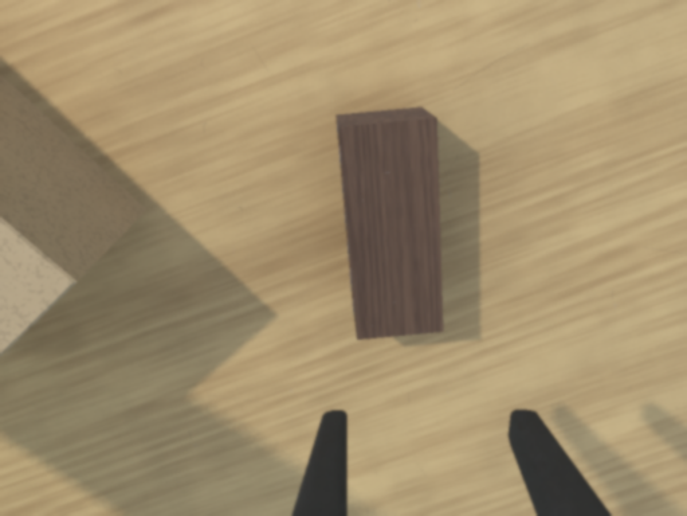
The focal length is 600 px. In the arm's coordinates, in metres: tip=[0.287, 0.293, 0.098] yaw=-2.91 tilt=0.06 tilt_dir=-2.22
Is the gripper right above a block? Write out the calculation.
Block: at (392, 221)
Going straight down, the gripper lands at: (378, 248)
Error right in the picture ≈ 0.005 m
Error up in the picture ≈ 0.012 m
Picture right, in the arm's axes = (cos(yaw), sin(yaw)) = (cos(-2.91), sin(-2.91)) = (-0.973, -0.230)
Picture up, in the arm's axes = (-sin(yaw), cos(yaw)) = (0.230, -0.973)
Move = error right × picture right + error up × picture up = 0.005 × (-0.973, -0.230) + 0.012 × (0.230, -0.973) = (-0.002, -0.013) m
New position = tip + move = (0.287, 0.293) + (-0.002, -0.013) = (0.285, 0.280) m
Length of the move = √((-0.002)² + (-0.013)²) = 0.013 m
Lined up (within 0.02 m)? 0.013 < 0.02, so yes
